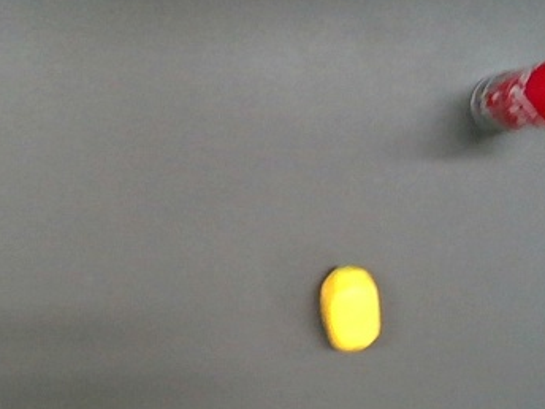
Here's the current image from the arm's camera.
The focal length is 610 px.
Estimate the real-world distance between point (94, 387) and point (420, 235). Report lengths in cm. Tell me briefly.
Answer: roughly 35.0 centimetres
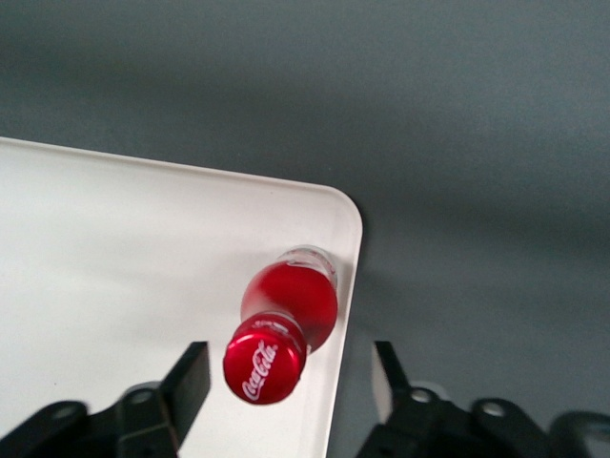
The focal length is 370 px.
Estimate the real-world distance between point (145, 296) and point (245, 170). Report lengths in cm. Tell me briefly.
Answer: roughly 13.6 centimetres
